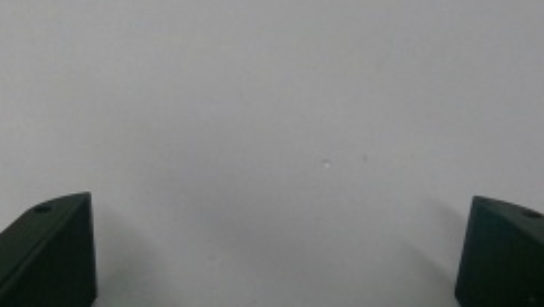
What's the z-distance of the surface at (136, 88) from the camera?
12.8 centimeters.
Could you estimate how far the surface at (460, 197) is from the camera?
11.9 centimeters.
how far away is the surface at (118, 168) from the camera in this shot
11.4 centimeters.
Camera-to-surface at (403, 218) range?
11.5 centimeters.
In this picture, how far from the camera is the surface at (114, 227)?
10.6 centimeters.
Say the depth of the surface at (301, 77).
13.5 centimeters.
